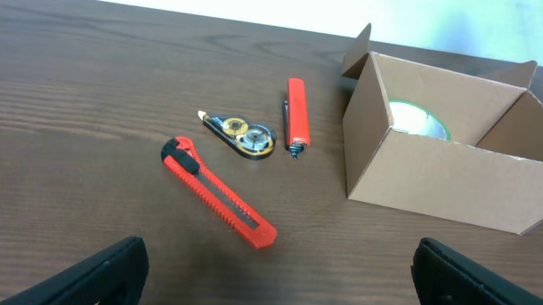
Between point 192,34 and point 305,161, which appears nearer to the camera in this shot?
point 305,161

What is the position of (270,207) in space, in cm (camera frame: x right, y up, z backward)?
(-0.1, -5.2, -27.2)

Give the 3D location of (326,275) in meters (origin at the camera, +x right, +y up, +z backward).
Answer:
(0.045, -0.100, -0.234)

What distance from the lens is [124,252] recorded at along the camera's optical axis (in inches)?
3.32

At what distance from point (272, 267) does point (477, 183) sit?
0.191 meters

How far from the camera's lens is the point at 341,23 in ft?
1.921

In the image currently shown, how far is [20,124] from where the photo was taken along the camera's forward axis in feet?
0.966

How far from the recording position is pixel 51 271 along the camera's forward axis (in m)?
0.205

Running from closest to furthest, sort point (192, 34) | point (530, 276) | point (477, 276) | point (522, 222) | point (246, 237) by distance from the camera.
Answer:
1. point (477, 276)
2. point (246, 237)
3. point (530, 276)
4. point (522, 222)
5. point (192, 34)

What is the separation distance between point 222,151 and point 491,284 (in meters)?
0.272

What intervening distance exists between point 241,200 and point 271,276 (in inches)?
2.71

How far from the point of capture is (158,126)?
0.324 meters

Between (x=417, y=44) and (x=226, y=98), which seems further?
(x=417, y=44)

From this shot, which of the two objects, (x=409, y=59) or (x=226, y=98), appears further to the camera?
(x=409, y=59)

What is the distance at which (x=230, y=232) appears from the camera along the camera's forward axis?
248 mm

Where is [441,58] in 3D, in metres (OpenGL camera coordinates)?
(0.367, 0.205, -0.612)

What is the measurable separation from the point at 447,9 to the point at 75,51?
67.1cm

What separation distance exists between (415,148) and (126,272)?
8.57 inches

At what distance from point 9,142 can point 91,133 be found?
0.219 feet

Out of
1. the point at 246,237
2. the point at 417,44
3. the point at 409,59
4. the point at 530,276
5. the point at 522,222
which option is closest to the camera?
the point at 246,237

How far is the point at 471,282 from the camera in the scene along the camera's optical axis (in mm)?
66

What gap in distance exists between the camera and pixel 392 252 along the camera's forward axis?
25.9 centimetres

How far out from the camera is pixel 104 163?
0.277m
